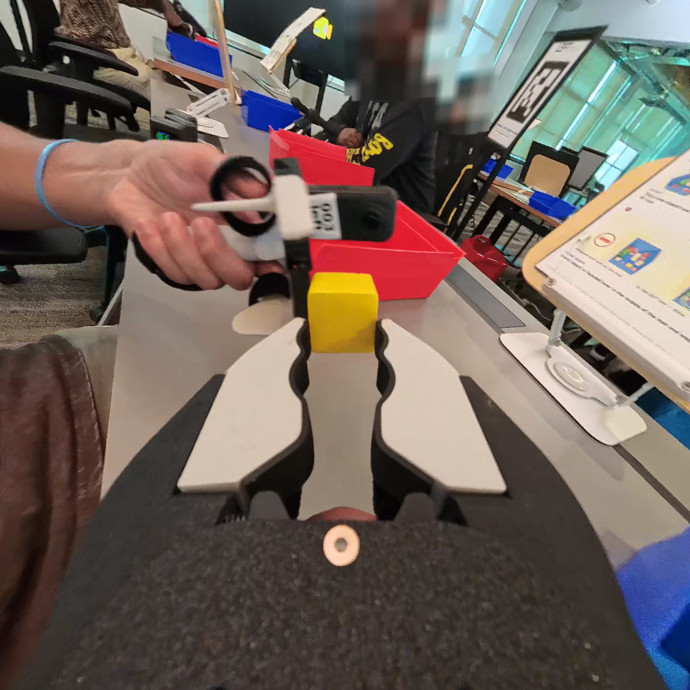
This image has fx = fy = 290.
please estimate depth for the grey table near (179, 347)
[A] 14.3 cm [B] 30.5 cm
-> B
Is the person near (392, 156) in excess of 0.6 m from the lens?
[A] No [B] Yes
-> B
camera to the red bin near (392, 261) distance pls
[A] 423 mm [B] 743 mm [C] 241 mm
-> A
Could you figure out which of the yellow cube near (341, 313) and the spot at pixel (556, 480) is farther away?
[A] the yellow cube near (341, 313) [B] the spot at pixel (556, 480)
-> A
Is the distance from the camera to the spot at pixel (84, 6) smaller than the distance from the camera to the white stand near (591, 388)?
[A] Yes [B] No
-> B
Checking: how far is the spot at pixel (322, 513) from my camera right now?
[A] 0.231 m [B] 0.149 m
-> A
